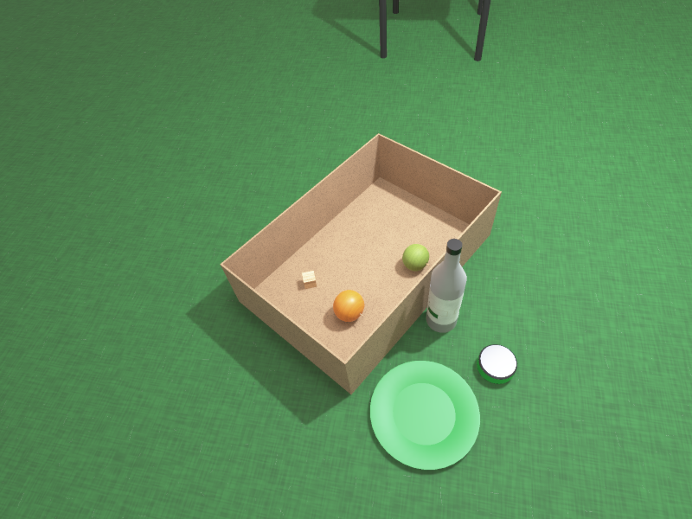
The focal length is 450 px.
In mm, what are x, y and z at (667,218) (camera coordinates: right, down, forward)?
(898, -115, 1266)

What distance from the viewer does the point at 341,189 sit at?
1.315m

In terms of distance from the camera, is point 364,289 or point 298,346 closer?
point 298,346

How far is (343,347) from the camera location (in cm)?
110.9

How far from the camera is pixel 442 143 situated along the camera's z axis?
1533 millimetres

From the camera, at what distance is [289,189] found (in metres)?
1.460

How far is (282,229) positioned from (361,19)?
138.5 centimetres

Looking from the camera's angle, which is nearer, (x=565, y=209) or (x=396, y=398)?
(x=396, y=398)

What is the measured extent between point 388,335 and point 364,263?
282 millimetres

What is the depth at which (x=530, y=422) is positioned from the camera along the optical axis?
3.187 ft

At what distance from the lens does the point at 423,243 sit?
1280 mm

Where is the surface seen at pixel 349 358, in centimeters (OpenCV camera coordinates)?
(0.8, 19.9, 91.0)

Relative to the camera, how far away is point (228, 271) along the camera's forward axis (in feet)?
3.501

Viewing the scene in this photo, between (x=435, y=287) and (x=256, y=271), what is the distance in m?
0.484

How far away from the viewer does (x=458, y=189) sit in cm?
124.3

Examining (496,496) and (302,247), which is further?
(302,247)

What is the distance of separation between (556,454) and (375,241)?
0.677 m
